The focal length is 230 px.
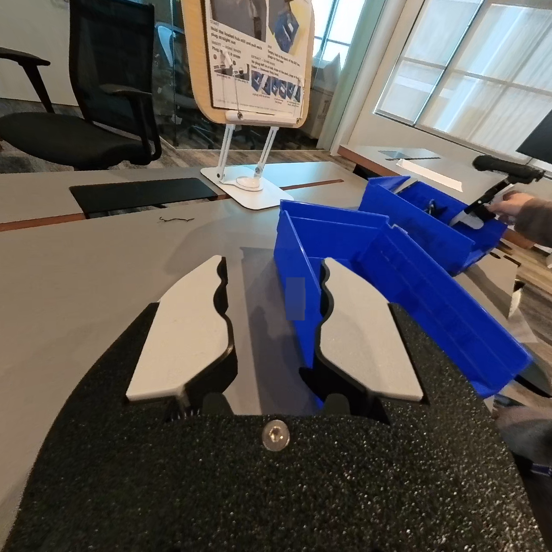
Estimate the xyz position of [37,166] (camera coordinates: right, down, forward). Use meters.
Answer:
(-1.692, -0.778, 1.643)

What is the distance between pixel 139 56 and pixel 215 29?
1.201 metres

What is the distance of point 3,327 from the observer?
22.8 centimetres

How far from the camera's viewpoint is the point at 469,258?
0.507m

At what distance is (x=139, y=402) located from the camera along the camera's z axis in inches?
2.30

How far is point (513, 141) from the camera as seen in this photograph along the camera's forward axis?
9.546ft

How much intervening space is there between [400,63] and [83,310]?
4957 millimetres

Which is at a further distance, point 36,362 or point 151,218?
point 151,218

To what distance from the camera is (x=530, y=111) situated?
2746mm

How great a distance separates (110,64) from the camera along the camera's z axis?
119.0 centimetres

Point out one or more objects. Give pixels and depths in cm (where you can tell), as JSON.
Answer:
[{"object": "small black wire scrap", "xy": [176, 220]}, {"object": "instruction board", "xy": [254, 59], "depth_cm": 43.6}, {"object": "black office chair", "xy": [104, 89], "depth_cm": 91.8}, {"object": "cable bin", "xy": [418, 215]}, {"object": "black mat", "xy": [143, 194], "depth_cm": 46.2}, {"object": "grey table", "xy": [89, 268], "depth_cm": 30.4}]

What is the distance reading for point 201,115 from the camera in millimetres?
2695

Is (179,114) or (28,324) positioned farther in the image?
(179,114)

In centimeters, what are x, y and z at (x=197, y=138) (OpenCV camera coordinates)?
(-98.6, -172.8, 291.4)

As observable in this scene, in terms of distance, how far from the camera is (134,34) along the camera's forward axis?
44.31 inches

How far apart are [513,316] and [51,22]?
4.264 metres

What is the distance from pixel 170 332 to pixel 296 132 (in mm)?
4654

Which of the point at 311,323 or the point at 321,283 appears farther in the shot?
the point at 311,323
